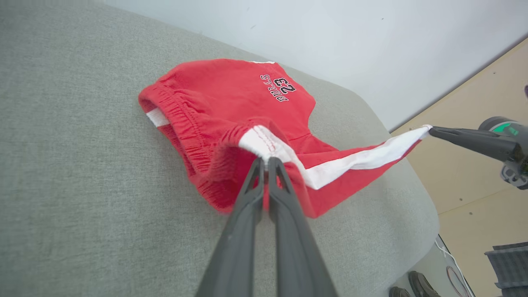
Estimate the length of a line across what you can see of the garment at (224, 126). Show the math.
Real span ≈ 23.1 cm
Endpoints: (140, 92), (366, 185)
Span in pixels = sqrt((366 - 140)^2 + (185 - 92)^2) = 244 px
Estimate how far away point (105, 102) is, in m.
0.18
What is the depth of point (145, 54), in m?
0.24
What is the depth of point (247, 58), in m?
0.39
